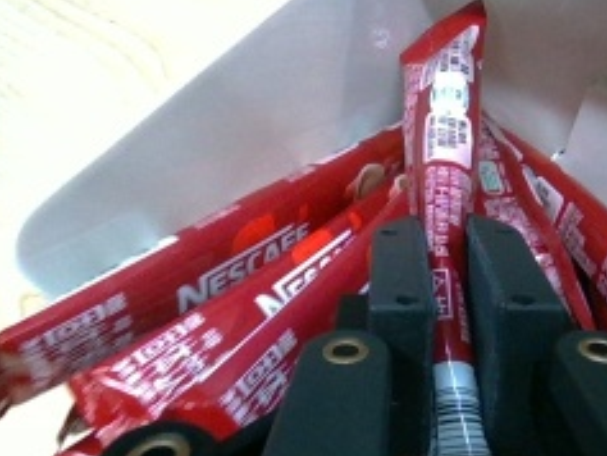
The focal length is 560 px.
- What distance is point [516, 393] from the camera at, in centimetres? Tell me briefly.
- Looks like 7.2cm.
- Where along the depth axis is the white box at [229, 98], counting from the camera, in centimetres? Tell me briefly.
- 12.1cm.
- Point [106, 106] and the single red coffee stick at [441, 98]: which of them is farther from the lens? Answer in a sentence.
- Point [106, 106], it's more distant.
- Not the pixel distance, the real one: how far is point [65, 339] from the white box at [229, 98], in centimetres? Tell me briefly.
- roughly 5.7cm
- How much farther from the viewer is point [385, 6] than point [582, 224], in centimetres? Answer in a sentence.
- Point [385, 6] sits 4.0cm further back.
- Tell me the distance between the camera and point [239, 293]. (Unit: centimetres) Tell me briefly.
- 11.7cm, roughly.
